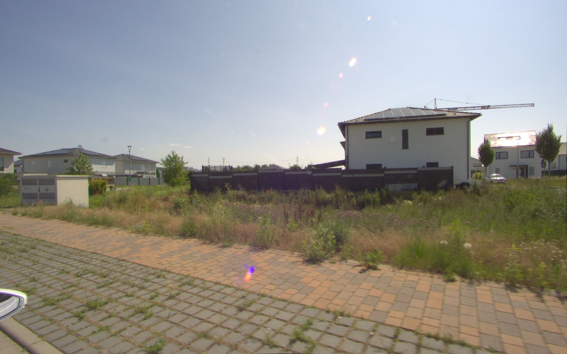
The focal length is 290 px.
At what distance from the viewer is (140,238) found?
23.0 feet

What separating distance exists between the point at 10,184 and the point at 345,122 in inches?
1238

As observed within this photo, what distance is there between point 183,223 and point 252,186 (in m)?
19.7

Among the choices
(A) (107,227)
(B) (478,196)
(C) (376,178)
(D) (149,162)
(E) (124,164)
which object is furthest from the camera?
(D) (149,162)

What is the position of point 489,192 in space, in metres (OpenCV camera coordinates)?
(13.81, 0.65, 19.49)

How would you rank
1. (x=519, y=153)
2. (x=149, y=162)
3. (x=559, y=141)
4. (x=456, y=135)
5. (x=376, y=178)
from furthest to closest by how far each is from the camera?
(x=149, y=162) > (x=519, y=153) > (x=559, y=141) > (x=456, y=135) > (x=376, y=178)

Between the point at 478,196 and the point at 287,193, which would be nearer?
the point at 478,196

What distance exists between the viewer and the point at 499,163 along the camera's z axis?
53.2m

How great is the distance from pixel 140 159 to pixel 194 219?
230ft

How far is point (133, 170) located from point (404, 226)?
71.3m

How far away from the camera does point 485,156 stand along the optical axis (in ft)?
138

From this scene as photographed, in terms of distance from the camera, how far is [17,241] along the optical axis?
698 cm

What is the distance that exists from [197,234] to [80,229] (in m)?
4.00

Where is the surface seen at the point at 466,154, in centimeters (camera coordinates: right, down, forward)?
(1591, -233, 2523)

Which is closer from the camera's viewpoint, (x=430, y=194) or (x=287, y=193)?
(x=430, y=194)

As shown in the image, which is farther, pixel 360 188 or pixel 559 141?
pixel 559 141

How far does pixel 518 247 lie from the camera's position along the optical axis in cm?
509

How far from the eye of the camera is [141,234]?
24.6 ft

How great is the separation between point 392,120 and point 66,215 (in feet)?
81.1

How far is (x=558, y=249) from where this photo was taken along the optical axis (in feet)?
14.7

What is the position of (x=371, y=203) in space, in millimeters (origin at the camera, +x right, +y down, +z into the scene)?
(6555, 1543, 21543)

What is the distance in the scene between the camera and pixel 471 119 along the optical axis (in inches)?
969

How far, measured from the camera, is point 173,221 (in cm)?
836
